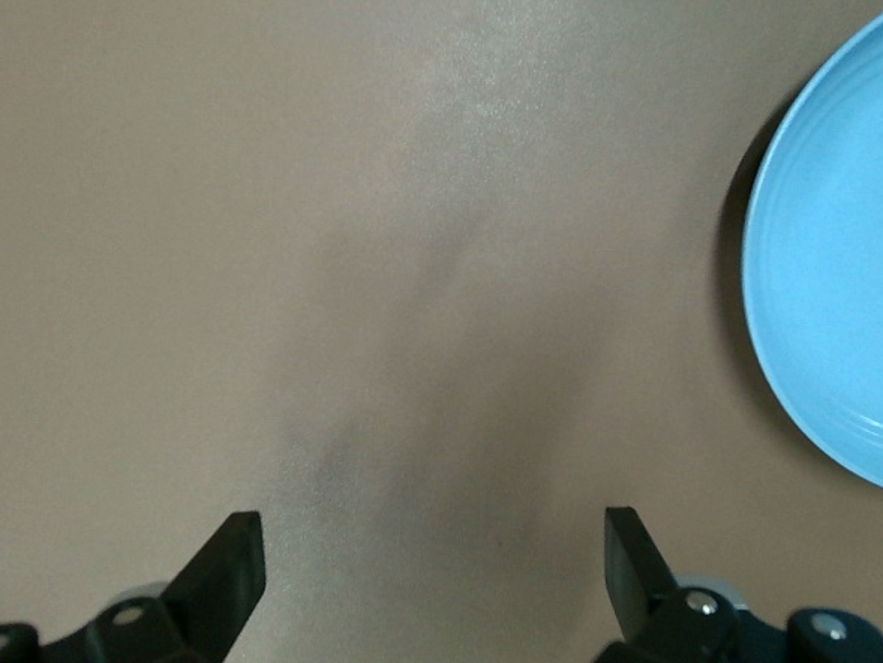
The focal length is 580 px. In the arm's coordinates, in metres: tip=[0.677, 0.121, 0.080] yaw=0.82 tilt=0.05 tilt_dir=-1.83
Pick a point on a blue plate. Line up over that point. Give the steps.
Blue plate: at (849, 213)
Spot straight below the gripper: (454, 419)
Gap right in the picture ≈ 0.159 m
Gap up in the picture ≈ 0.084 m
Picture right, in the arm's axes = (cos(yaw), sin(yaw)) = (cos(0.82), sin(0.82)) = (0.682, 0.731)
Picture up, in the arm's axes = (-sin(yaw), cos(yaw)) = (-0.731, 0.682)
Move = gap right * picture right + gap up * picture up = 0.159 * (0.682, 0.731) + 0.084 * (-0.731, 0.682) = (0.047, 0.174) m
Target = tip + move = (0.677, 0.121) + (0.047, 0.174) = (0.724, 0.295) m
Length of the move = sqrt(0.047^2 + 0.174^2) = 0.180 m
Lined up before the move (within 0.02 m)? 0.180 >= 0.02, so no
